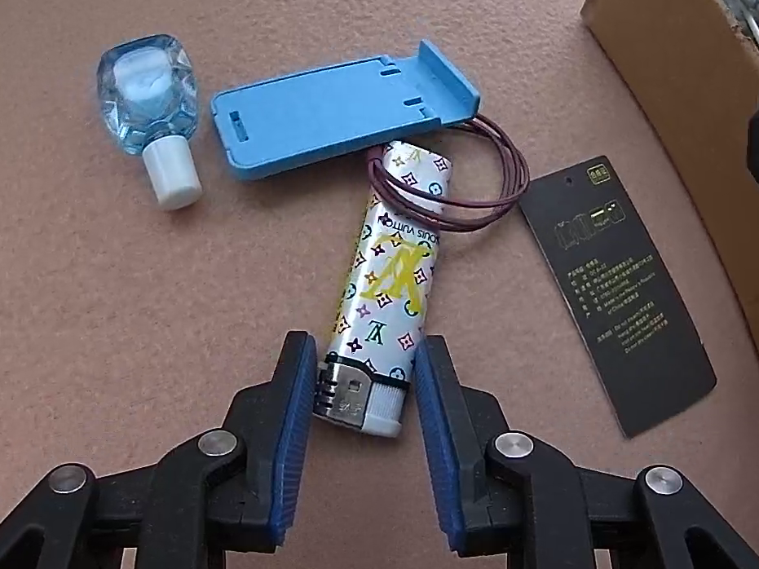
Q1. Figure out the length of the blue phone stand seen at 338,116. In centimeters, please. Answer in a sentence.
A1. The longest measurement of the blue phone stand seen at 338,116 is around 7.9 centimeters.

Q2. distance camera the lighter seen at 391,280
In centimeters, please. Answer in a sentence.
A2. Along the camera's viewing axis, the lighter seen at 391,280 is 13.1 centimeters out.

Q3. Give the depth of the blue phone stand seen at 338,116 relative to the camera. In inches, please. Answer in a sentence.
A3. In this image, the depth of the blue phone stand seen at 338,116 is roughly 5.8 inches.

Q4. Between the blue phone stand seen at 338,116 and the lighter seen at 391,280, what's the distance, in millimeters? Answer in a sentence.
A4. distance from the blue phone stand seen at 338,116 to the lighter seen at 391,280 is roughly 51 millimeters

